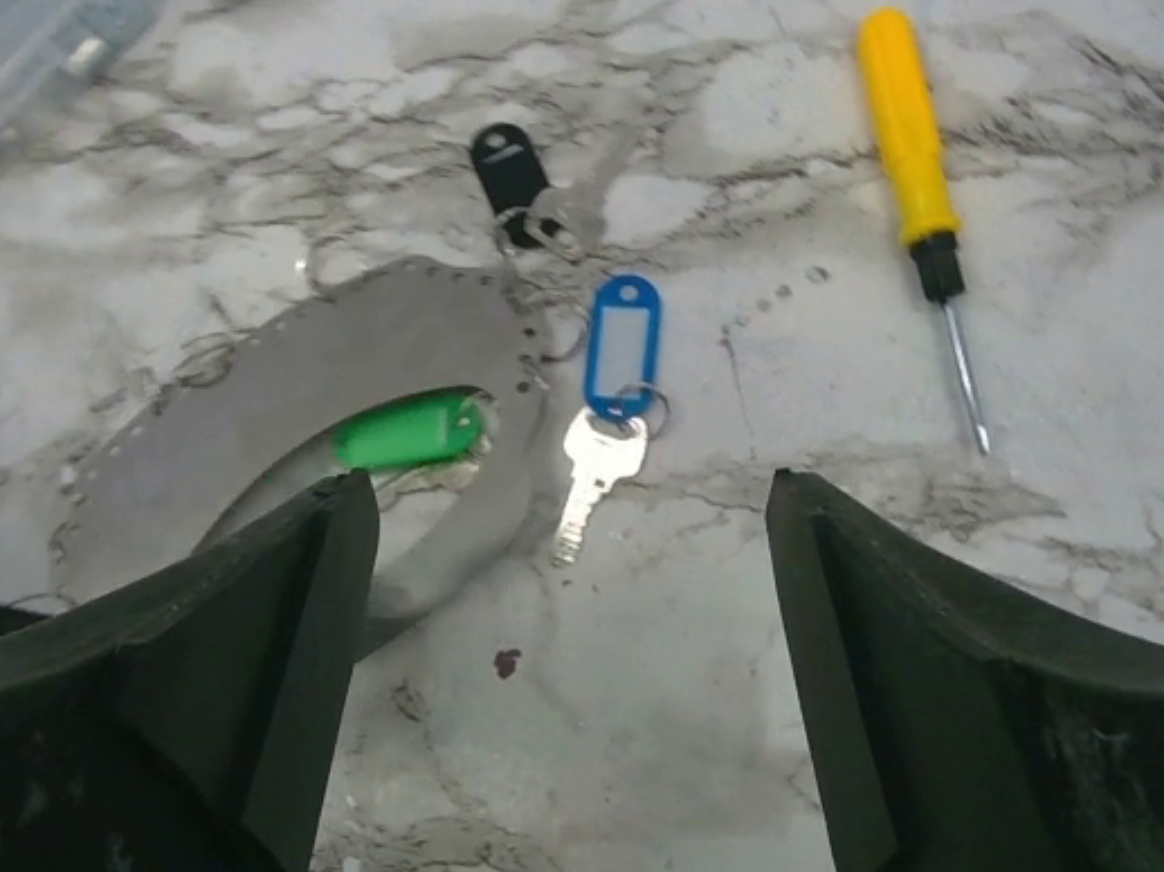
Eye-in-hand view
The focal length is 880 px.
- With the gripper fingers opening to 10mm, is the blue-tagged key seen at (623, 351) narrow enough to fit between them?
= no
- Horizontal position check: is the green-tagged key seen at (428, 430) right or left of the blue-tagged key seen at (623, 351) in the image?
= left
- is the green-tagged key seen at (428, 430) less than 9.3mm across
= no
